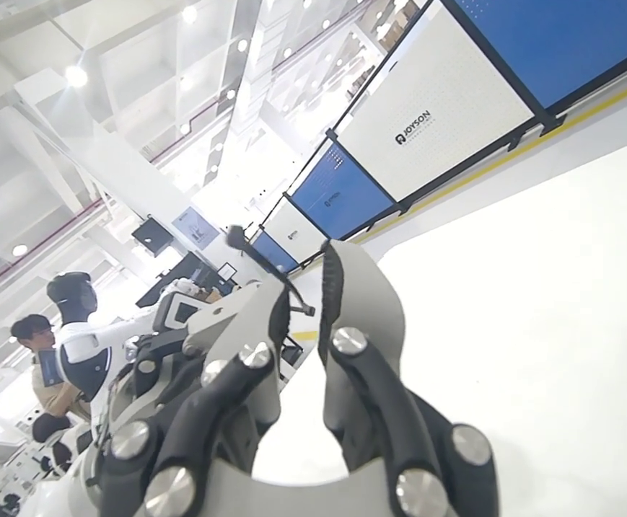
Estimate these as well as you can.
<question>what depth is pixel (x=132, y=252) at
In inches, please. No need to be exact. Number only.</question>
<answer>277</answer>
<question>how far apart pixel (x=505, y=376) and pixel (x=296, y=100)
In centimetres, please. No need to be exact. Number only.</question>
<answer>801</answer>
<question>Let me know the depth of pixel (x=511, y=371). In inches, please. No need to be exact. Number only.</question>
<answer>10</answer>
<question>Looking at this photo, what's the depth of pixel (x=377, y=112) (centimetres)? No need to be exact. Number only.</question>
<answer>278</answer>
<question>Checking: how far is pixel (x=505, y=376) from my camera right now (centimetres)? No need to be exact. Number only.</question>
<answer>26</answer>
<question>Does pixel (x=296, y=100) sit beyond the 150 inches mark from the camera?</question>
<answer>Yes</answer>
